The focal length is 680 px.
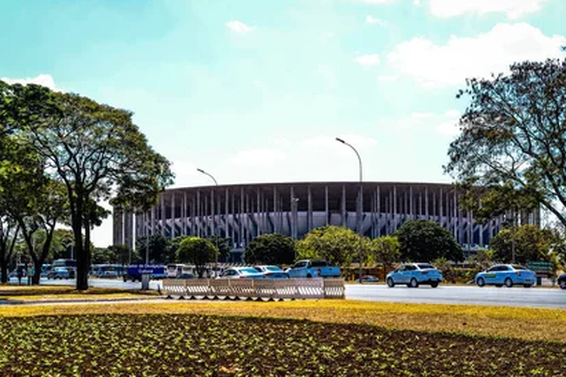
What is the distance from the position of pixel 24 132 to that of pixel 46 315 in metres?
21.9

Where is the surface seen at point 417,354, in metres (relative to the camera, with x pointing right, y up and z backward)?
(2.03, -2.50, -10.04)

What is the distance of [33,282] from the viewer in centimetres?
5790

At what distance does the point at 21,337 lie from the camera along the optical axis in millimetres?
12081

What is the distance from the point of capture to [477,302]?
24.3m

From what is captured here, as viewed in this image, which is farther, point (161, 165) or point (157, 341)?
point (161, 165)

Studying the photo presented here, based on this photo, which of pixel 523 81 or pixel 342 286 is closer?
pixel 342 286

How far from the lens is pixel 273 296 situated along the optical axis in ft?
88.4

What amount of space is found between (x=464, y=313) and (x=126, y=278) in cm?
5721

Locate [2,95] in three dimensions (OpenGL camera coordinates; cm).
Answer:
(-1244, 410, -3120)

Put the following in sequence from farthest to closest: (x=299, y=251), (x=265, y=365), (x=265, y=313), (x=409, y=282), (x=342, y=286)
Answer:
(x=299, y=251), (x=409, y=282), (x=342, y=286), (x=265, y=313), (x=265, y=365)

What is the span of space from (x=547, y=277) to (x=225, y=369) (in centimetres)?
5005

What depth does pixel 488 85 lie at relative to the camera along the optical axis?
4623 cm

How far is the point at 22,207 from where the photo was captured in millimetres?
52635

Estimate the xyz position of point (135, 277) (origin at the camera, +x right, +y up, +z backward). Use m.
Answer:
(-15.27, -9.26, -71.33)

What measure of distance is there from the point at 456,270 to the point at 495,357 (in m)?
53.1

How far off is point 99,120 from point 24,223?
27321mm

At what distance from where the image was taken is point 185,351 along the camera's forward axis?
1018cm

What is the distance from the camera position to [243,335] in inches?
483

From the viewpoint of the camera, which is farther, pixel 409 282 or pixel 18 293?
pixel 409 282

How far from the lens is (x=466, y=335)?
1223 cm

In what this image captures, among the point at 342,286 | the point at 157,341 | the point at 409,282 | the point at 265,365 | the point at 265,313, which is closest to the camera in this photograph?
the point at 265,365

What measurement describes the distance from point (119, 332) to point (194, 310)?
689 centimetres
